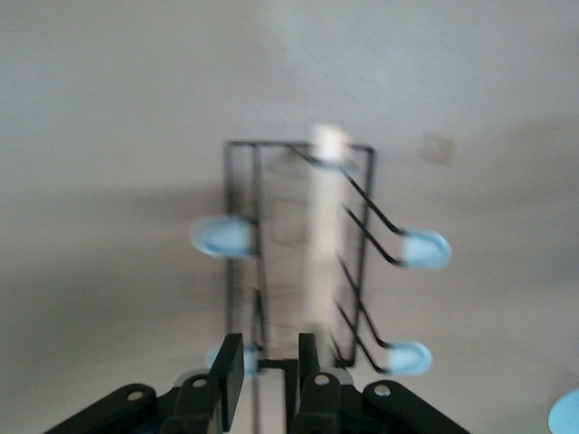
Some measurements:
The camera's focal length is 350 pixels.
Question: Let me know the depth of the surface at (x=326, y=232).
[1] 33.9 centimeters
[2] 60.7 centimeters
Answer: 1

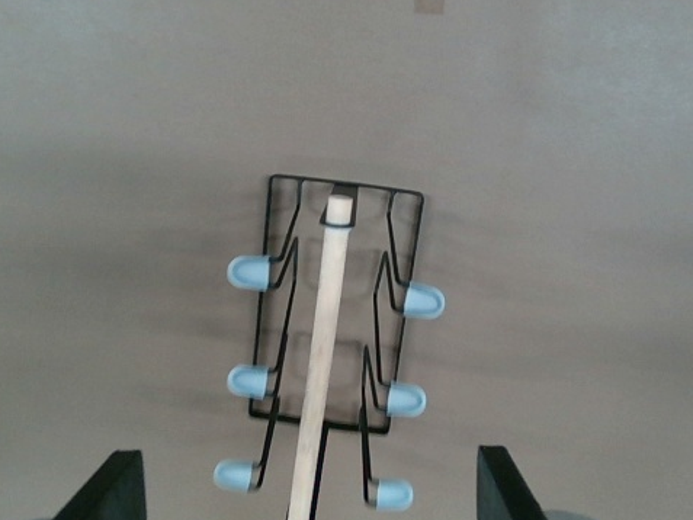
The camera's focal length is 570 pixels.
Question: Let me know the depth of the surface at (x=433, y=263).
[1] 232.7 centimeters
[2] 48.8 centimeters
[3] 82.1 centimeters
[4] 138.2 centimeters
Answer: 2

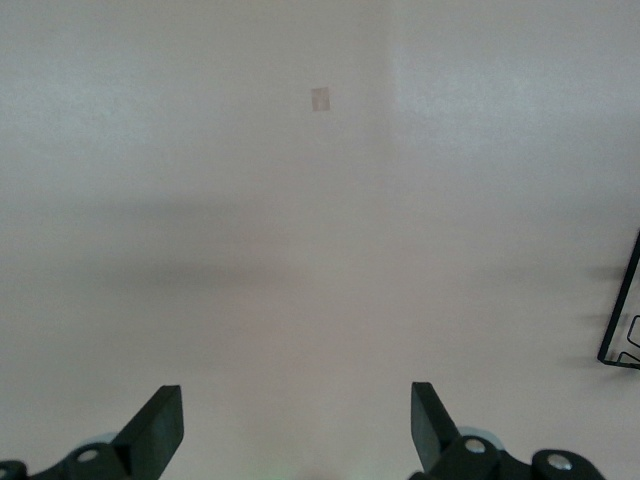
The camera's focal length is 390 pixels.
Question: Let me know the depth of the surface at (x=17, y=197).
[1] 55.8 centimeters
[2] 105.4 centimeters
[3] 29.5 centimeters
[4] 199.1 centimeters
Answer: 1

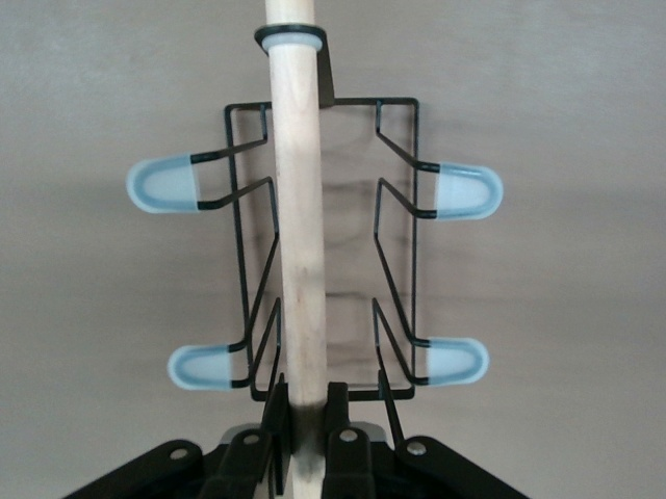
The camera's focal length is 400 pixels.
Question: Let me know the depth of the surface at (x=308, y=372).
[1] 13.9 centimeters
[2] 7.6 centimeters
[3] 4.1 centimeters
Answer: 1

